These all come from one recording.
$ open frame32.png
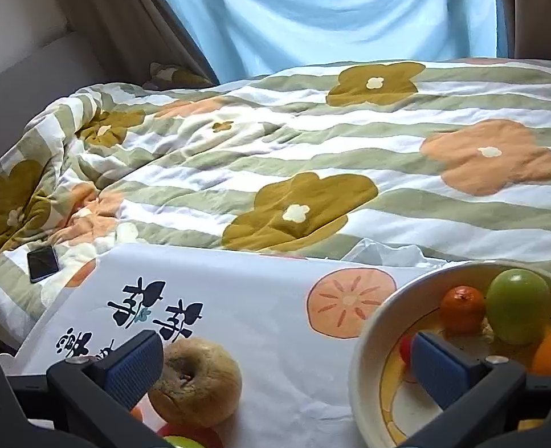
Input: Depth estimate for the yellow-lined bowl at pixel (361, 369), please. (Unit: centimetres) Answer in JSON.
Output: {"result_cm": 28.3}
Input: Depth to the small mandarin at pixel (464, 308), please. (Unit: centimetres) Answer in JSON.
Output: {"result_cm": 29.5}
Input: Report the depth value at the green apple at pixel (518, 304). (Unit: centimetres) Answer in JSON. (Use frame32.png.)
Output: {"result_cm": 26.4}
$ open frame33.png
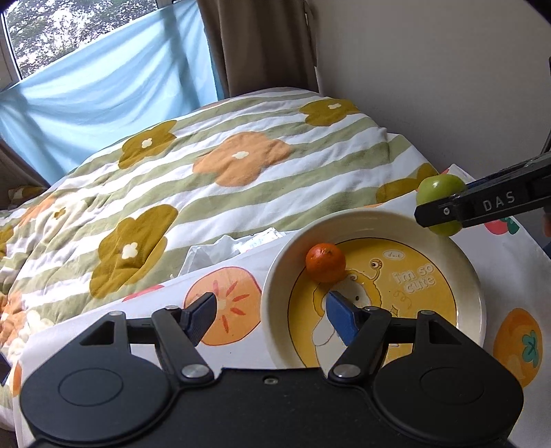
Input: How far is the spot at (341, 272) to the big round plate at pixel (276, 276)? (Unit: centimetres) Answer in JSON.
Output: {"result_cm": 6.1}
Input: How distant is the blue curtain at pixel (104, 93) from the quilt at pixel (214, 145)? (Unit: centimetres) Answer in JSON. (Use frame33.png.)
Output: {"result_cm": 84.5}
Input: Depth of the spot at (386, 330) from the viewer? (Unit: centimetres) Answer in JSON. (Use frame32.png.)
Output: {"result_cm": 31.2}
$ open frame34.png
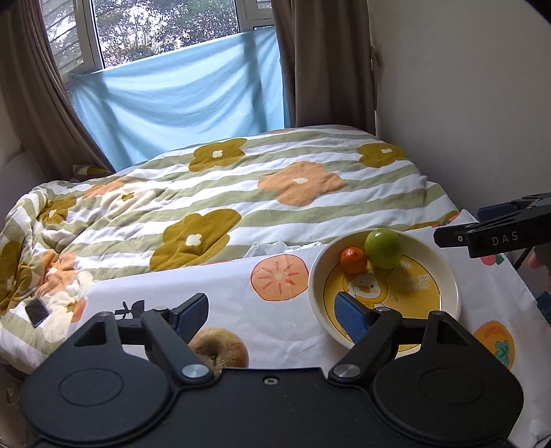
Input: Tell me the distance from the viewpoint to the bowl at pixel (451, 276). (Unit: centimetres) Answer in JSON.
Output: {"result_cm": 27.4}
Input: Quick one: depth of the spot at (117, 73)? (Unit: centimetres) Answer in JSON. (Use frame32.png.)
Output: {"result_cm": 175.8}
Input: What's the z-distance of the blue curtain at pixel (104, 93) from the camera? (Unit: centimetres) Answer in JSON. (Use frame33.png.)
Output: {"result_cm": 97.6}
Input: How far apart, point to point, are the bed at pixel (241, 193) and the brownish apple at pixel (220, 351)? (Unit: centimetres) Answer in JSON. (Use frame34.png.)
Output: {"result_cm": 68.8}
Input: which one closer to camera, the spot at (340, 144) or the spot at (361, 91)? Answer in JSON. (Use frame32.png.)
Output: {"result": "spot at (340, 144)"}
